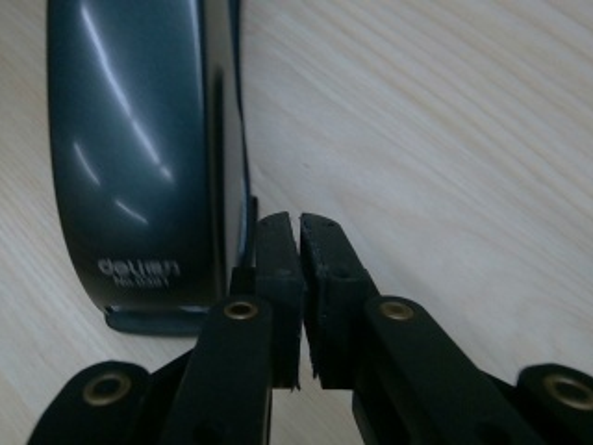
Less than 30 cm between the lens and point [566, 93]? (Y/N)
Y
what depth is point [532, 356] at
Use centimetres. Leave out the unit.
14.6
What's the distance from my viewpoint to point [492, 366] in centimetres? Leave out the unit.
14.4
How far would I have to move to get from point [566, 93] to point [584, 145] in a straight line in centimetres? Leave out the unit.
2.3
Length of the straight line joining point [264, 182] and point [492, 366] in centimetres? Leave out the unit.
10.4
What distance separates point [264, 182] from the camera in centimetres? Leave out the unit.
15.7
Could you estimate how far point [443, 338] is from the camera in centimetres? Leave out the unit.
6.5
